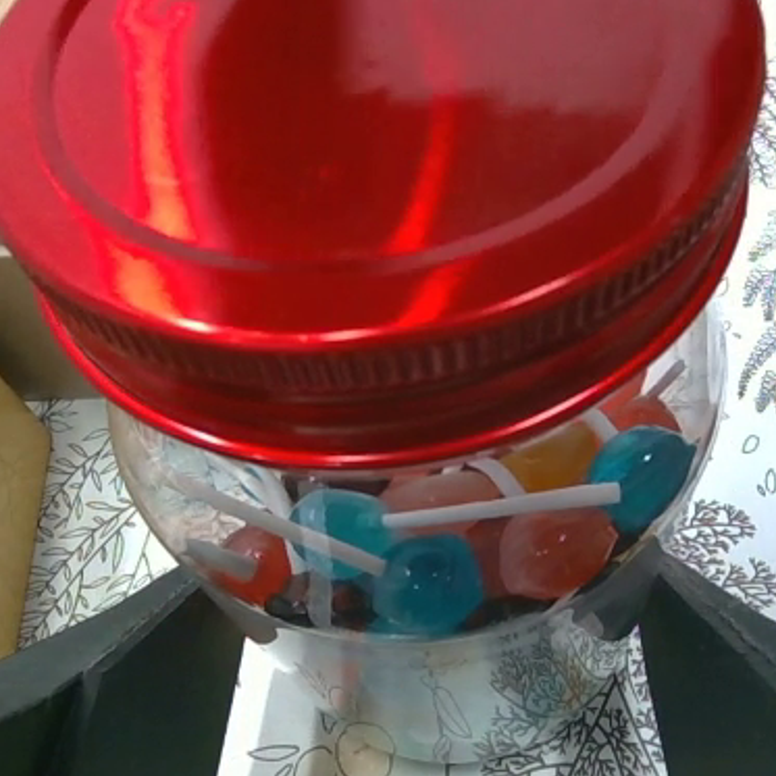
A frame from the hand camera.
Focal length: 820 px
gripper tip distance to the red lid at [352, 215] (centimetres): 10
